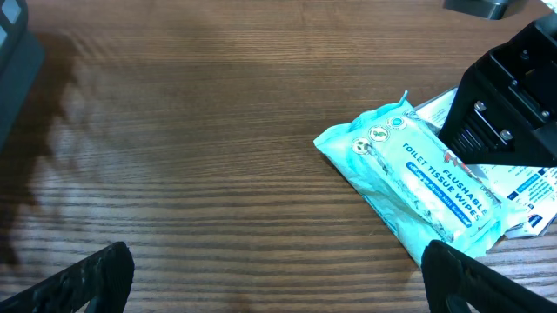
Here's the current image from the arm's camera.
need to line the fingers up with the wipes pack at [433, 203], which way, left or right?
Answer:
Right.
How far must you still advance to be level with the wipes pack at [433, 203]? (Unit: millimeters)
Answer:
71 millimeters.
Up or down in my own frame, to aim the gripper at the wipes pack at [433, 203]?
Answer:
Down.
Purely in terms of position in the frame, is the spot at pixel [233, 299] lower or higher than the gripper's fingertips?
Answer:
Lower.
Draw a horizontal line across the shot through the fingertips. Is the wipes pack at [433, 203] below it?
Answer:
No.
